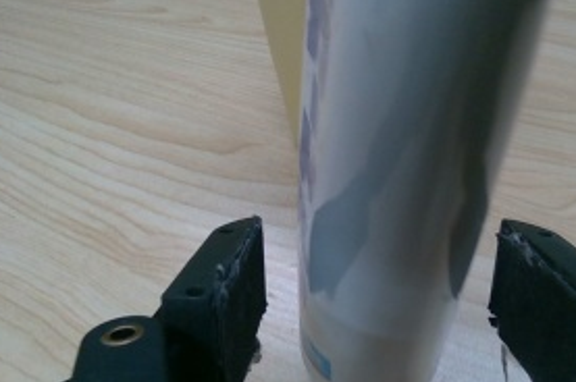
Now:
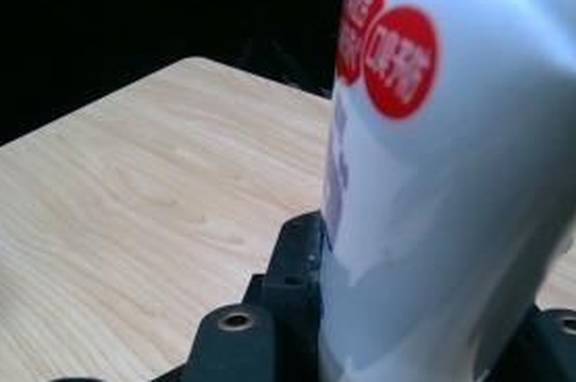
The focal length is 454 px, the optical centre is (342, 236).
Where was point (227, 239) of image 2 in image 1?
[145, 10]
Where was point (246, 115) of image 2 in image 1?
out of view
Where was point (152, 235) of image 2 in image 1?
[45, 17]
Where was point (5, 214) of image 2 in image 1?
out of view
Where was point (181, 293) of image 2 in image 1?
[94, 60]
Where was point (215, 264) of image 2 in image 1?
[133, 32]
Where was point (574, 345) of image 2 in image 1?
on the gripper
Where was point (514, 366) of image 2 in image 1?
on the gripper
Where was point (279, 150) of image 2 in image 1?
out of view
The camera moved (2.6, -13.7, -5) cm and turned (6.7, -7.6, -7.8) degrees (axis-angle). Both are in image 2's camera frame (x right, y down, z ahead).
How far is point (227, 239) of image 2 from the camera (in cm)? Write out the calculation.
In image 1: (145, 10)
Lens distortion: small
Without the rotation = (145, 10) rotated by (-6.7, 7.6, 7.8) degrees = (246, 62)
Parallax in y = 62 - 239 = -177 px
Pixels from centre = 62 - 236 = -174 px
Depth = (focal length × move down - pixels from centre × move ahead) / parallax = (454 × (-13.7) - (-174) × (-5)) / (-177) = (-6219.8 - 870) / (-177) = -7089.8 / (-177) = 40.1 cm
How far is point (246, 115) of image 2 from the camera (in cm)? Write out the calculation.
In image 1: out of view, so can't triangulate
Depth by eye ≈ 54.0 cm
